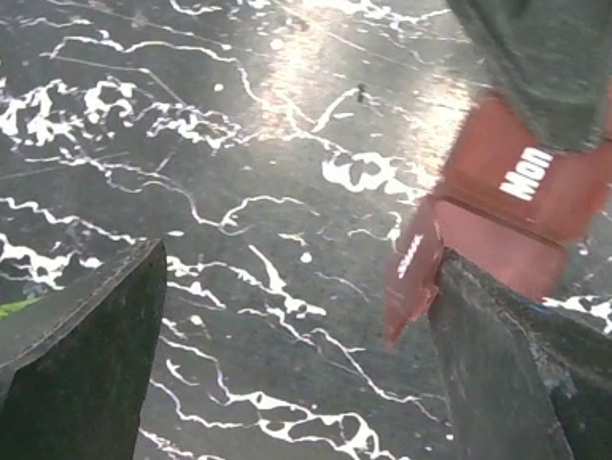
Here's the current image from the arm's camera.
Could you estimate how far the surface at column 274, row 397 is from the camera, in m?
0.41 m
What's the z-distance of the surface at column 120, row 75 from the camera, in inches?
17 in
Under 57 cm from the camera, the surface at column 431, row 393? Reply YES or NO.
YES
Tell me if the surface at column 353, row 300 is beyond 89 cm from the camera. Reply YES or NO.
NO
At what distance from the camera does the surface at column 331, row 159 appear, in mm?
382 mm
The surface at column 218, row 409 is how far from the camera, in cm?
42 cm
